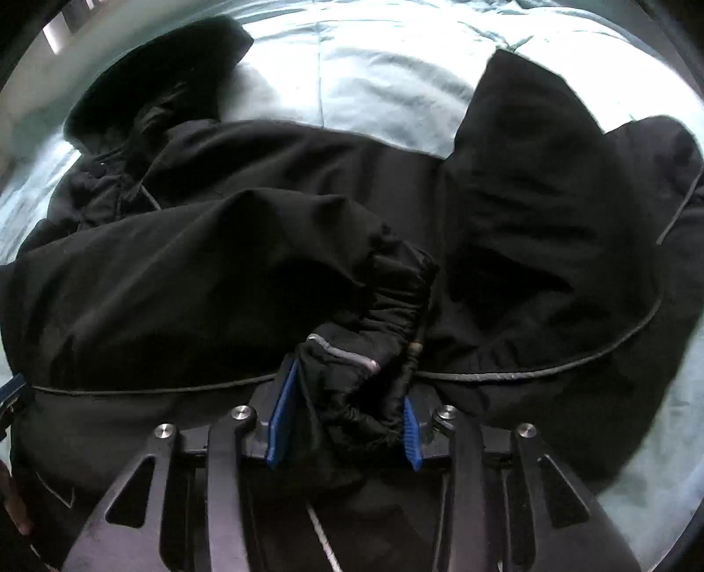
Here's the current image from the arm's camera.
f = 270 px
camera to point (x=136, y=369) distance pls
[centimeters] 10.0cm
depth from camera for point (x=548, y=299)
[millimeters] 96mm
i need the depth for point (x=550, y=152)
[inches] 3.2in
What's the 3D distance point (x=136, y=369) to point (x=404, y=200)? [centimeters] 16.3cm
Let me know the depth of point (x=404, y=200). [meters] 0.133m
